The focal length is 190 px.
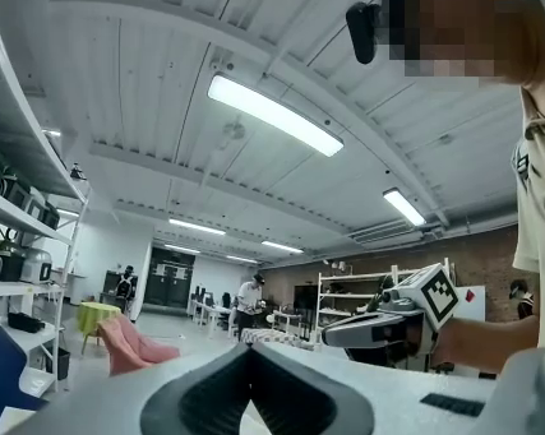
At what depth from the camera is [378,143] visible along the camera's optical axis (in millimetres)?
1809

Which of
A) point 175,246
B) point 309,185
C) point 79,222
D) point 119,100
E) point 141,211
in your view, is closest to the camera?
point 79,222

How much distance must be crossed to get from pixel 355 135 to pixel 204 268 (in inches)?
169.06

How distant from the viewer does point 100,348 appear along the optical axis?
176.0 cm

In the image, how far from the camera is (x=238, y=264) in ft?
16.512

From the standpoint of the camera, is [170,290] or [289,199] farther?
[170,290]

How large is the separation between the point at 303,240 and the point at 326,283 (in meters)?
1.297

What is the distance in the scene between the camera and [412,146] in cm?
198.2

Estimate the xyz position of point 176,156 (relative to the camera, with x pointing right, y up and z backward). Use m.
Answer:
(-1.296, 0.889, -2.460)

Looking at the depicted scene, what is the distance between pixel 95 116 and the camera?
164.7 centimetres

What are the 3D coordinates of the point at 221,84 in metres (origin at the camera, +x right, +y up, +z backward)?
(-0.326, 0.942, -1.216)

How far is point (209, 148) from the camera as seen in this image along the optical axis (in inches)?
92.70

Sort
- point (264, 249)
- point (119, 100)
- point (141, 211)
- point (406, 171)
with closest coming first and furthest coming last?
point (119, 100)
point (406, 171)
point (141, 211)
point (264, 249)

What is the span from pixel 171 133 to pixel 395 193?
2780 mm

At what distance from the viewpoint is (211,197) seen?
137.25 inches

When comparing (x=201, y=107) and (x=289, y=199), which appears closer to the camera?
(x=201, y=107)

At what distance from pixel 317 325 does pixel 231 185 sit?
3966 mm

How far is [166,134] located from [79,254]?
399.7cm

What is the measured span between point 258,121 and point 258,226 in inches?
118.59

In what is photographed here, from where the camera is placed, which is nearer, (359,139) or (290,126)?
(290,126)

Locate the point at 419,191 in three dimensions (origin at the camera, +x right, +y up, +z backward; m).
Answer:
(2.043, 0.410, -2.434)

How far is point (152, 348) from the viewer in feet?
4.362

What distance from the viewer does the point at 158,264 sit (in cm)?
428.2
